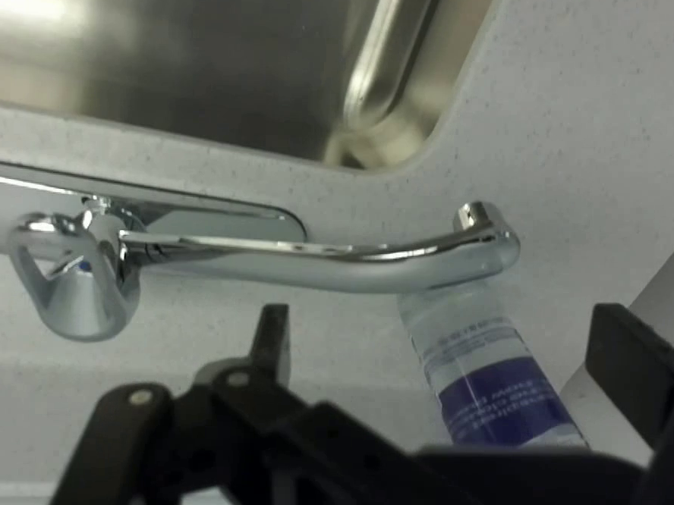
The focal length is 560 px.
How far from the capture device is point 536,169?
15.65 inches

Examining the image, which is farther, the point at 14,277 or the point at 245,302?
the point at 245,302

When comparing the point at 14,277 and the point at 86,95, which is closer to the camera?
the point at 14,277

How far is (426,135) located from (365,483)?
0.328 m

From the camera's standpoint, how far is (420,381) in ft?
1.707

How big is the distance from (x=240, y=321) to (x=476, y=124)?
0.227m

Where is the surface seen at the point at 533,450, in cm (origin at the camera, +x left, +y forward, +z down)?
(-3.4, 9.9, 3.5)

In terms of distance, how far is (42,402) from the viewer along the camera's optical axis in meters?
0.395

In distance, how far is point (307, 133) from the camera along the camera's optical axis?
0.478 meters

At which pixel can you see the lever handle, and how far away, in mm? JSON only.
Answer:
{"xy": [84, 296], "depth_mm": 256}

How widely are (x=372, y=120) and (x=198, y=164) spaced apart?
7.12 inches

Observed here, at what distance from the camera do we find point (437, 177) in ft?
1.269

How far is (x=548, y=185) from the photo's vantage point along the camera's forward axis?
0.409m

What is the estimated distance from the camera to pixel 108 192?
0.338 metres

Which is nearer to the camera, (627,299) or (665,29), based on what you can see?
(665,29)

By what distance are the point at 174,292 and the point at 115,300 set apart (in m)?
0.145

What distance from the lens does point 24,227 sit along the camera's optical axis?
0.192m

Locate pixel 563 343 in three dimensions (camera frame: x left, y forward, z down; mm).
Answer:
(-213, 528, 86)
